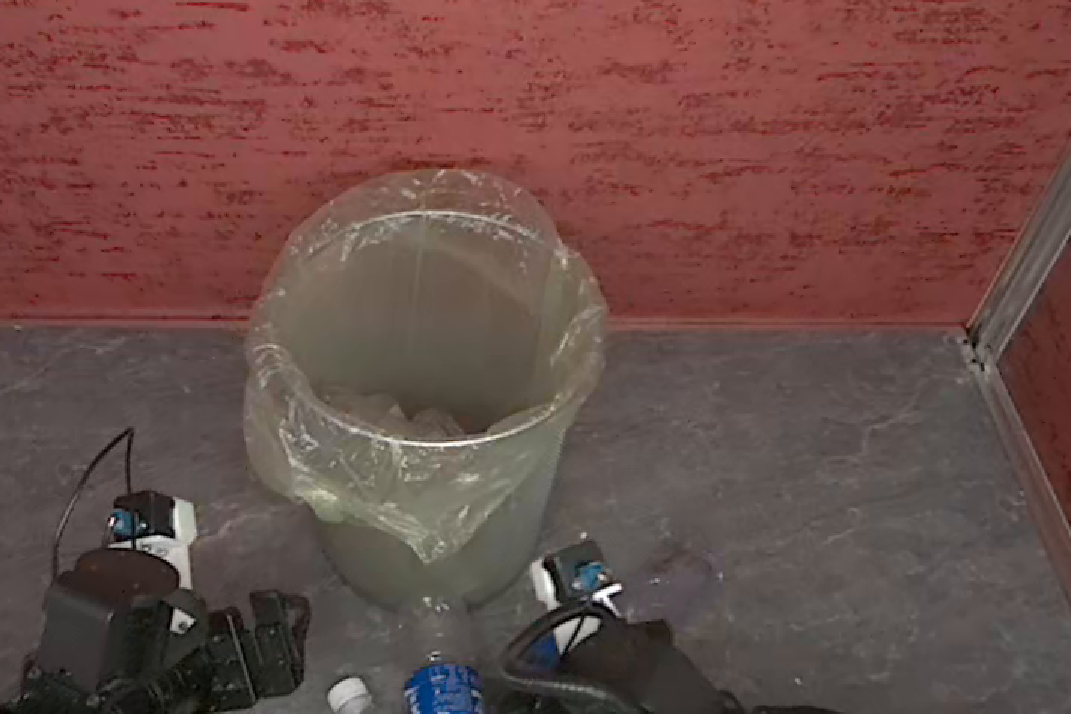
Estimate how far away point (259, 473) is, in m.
0.864
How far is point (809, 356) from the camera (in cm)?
122.0
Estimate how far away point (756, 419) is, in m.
1.165
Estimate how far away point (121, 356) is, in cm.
122.1
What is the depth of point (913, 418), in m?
1.163
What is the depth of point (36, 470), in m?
1.121
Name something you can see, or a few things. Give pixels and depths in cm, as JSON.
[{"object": "clear plastic bin liner", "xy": [416, 333], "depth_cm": 102.4}]
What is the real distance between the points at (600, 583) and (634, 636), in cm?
7.6
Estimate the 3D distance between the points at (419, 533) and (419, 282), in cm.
26.7
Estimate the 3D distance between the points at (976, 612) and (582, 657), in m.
0.611
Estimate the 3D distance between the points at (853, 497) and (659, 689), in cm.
64.6
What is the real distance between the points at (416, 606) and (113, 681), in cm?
41.3
